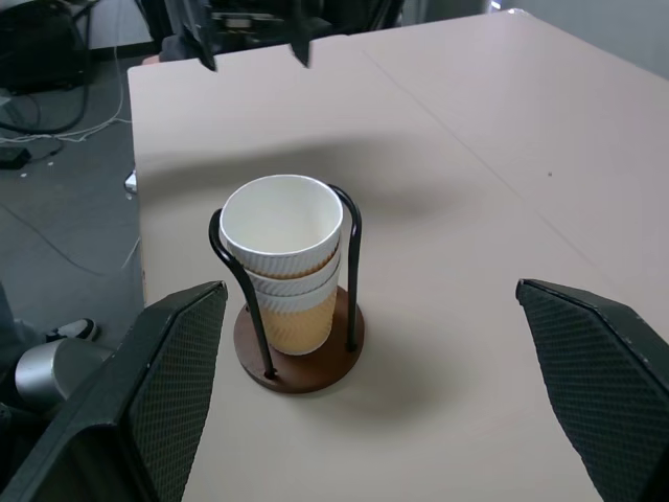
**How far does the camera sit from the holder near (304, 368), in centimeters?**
Maybe 30.5 centimeters.

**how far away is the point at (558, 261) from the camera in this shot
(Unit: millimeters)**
378 millimeters, roughly.

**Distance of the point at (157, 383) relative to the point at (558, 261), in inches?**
Around 15.5 inches, point to point.

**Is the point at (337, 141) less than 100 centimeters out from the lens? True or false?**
true

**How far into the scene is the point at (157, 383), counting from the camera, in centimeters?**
Somewhere near 6.4 centimeters.

